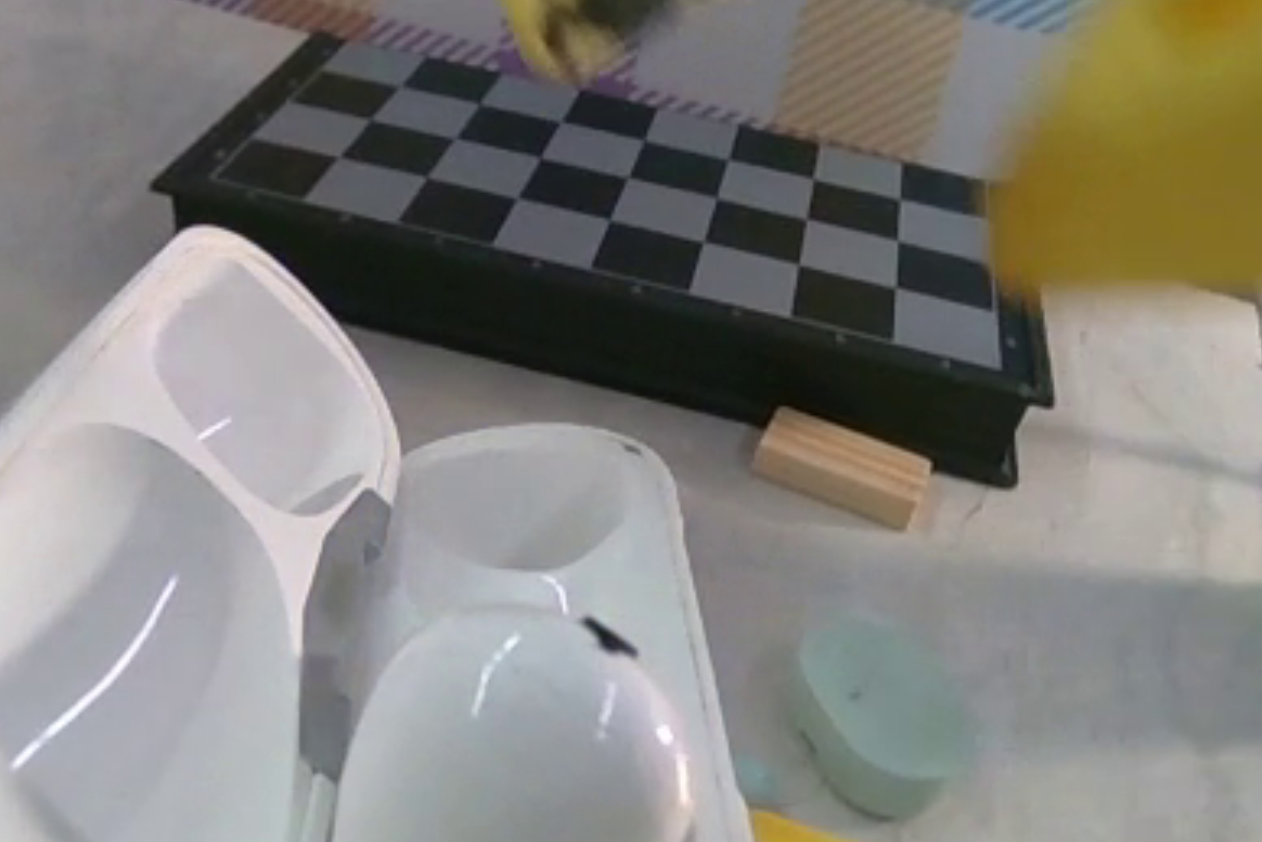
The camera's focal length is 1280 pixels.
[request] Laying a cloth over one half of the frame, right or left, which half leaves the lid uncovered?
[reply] right
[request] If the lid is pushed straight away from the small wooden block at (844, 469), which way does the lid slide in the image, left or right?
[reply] left
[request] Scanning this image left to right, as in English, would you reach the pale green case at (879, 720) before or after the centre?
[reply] after
